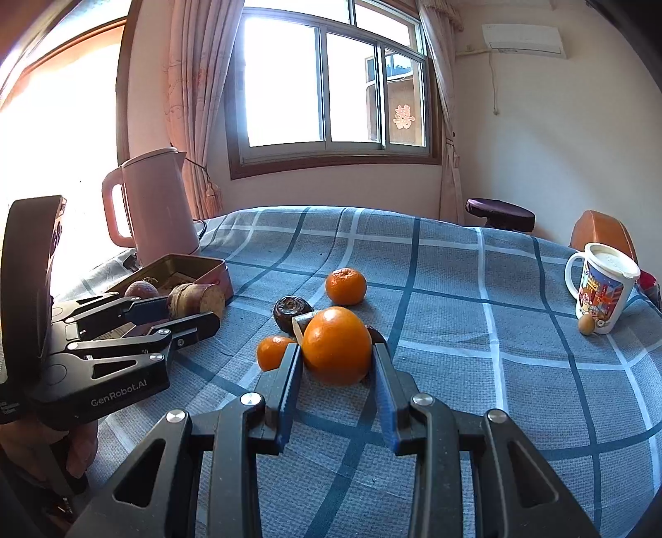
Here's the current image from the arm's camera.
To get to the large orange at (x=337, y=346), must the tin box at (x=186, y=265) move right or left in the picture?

right

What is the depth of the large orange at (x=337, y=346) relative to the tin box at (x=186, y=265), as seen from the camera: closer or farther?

closer

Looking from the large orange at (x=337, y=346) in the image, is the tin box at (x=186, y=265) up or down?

up

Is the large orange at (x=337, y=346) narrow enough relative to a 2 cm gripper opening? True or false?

false

